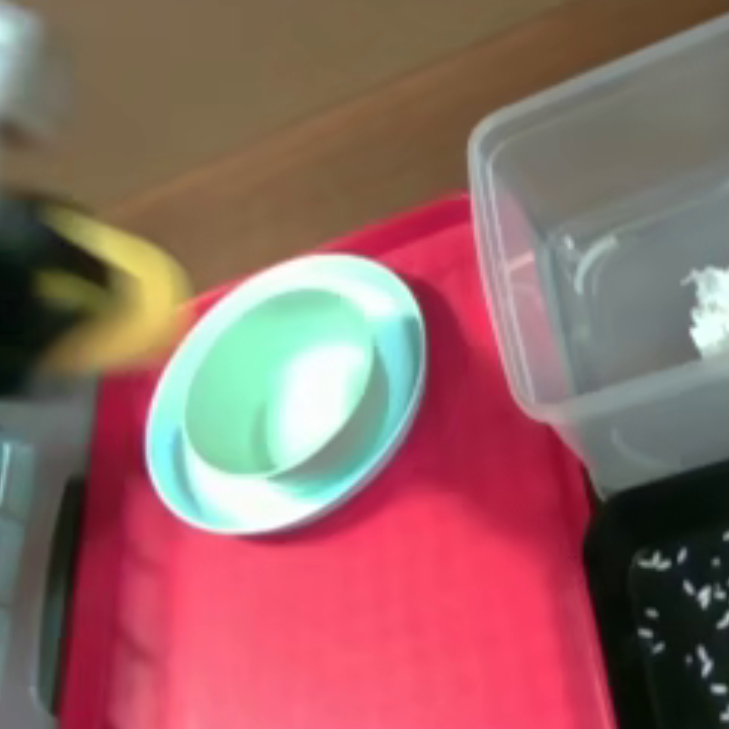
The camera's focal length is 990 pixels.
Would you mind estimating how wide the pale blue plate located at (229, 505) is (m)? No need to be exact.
About 0.18 metres.
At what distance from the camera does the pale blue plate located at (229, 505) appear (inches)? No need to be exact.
22 inches or so.
